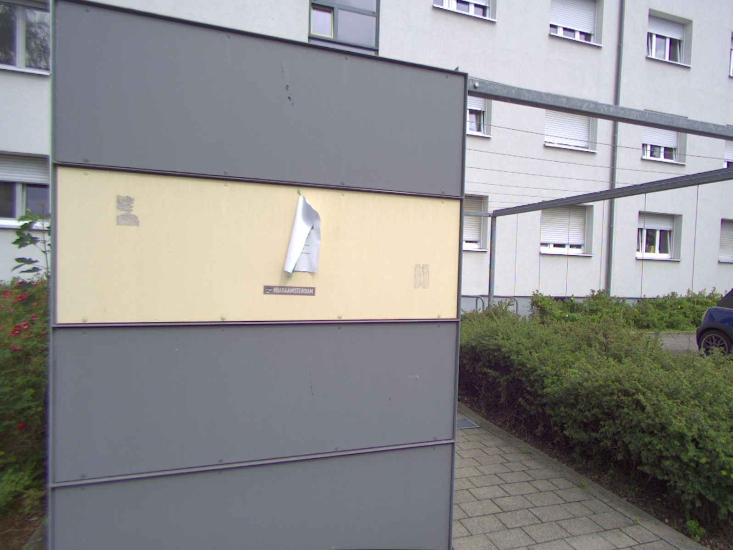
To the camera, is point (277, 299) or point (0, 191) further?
point (0, 191)

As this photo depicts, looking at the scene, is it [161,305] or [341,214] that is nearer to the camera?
[161,305]

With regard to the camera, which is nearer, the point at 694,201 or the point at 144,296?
the point at 144,296

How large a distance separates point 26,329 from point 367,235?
9.25 feet

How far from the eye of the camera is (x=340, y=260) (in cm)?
190

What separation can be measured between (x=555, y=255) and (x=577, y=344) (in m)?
8.20

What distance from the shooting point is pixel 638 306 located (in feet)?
37.7

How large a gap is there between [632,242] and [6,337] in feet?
47.6

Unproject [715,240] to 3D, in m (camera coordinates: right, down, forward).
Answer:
(11.59, -1.10, 14.53)

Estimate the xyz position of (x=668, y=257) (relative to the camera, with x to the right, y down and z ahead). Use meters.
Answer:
(9.22, -0.51, 13.41)

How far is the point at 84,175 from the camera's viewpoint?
1603mm

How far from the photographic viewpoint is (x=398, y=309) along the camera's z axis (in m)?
1.98

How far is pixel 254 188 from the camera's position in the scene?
1.74 meters

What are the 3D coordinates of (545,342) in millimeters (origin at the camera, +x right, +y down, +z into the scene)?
(1725, 620, 4262)

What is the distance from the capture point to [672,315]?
11437mm

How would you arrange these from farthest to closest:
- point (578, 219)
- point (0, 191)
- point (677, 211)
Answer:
point (677, 211)
point (578, 219)
point (0, 191)

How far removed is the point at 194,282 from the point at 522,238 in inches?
443

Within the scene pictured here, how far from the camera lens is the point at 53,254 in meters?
1.60

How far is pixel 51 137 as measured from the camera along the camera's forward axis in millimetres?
1560

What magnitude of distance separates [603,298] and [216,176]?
473 inches

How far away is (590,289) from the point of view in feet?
38.6

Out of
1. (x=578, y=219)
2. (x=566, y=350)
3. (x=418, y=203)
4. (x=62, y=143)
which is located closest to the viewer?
(x=62, y=143)

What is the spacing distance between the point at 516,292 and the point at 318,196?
11.0 meters
